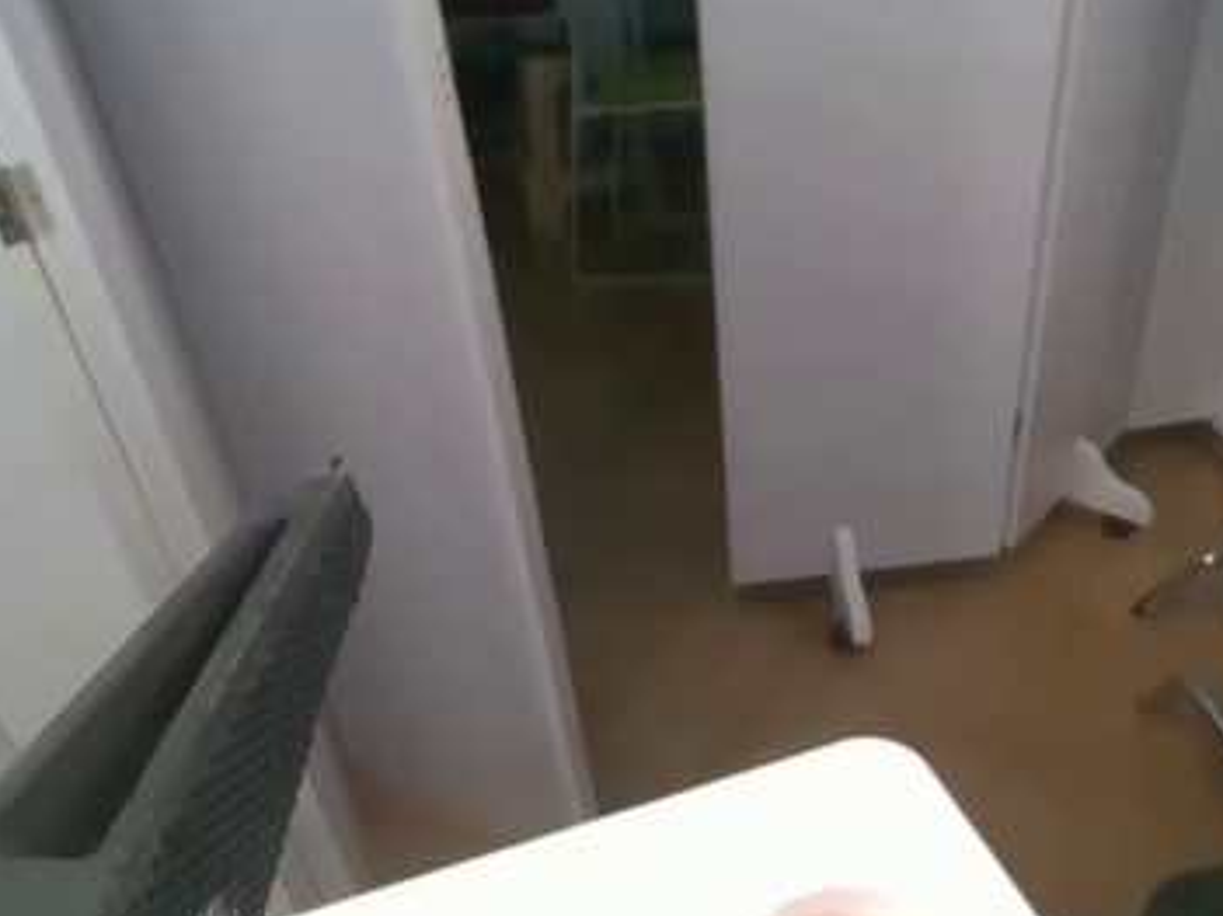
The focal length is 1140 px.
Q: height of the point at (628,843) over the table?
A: Its height is 0.0 centimetres.
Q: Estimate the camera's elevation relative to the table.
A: It's 37.3 centimetres up.
